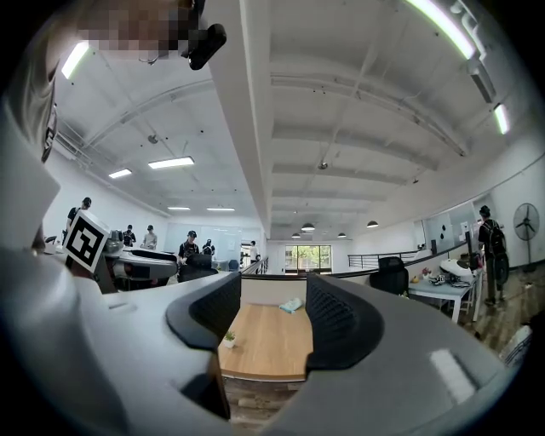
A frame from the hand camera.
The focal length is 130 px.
Give a pixel on a white beamed ceiling, and its distance along the optical axis in meters.
[358, 111], 1.81 metres
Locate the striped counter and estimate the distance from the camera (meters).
Striped counter not found
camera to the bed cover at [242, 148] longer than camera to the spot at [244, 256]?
Not in this picture
